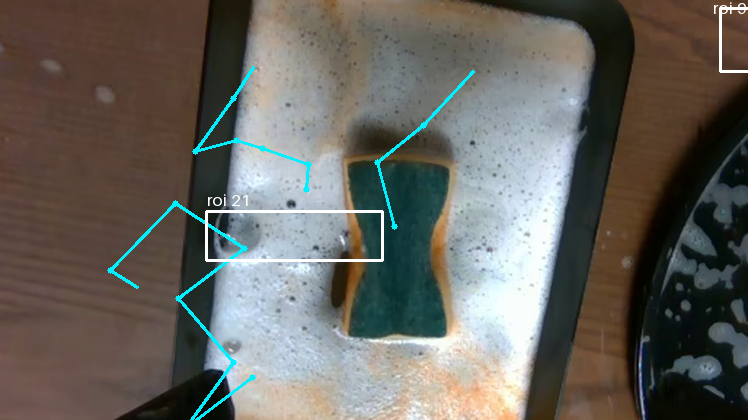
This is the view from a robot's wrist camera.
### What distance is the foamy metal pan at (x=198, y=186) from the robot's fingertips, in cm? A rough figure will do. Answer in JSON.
{"result_cm": 19}

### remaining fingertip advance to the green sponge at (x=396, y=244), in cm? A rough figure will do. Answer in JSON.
{"result_cm": 13}

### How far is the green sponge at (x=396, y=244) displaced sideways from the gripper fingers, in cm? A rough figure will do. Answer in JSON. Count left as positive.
{"left_cm": 2}

